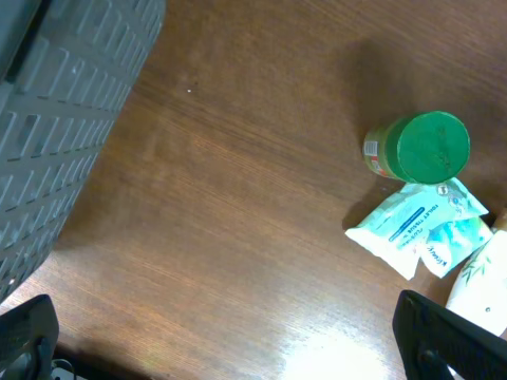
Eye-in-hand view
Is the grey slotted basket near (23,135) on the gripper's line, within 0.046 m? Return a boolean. false
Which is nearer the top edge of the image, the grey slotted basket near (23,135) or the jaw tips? the grey slotted basket near (23,135)
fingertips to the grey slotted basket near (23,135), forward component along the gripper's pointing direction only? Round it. 0.11 m
